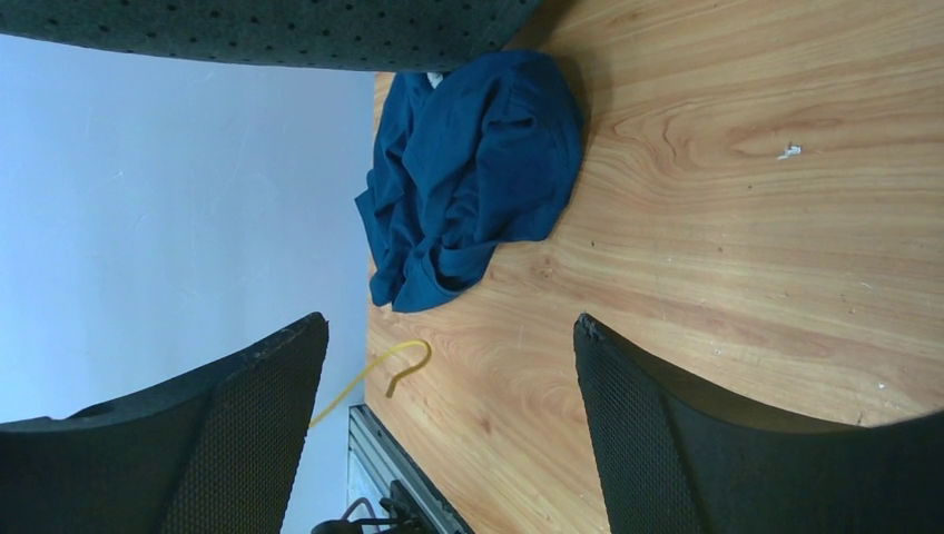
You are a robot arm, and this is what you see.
In the left-right direction, the dark grey perforated spool at (x=421, y=36) is displaced from the claw by 2.7 cm to the left.
The axial distance from the jaws to the dark grey perforated spool at (x=421, y=36) is 25.2 cm.
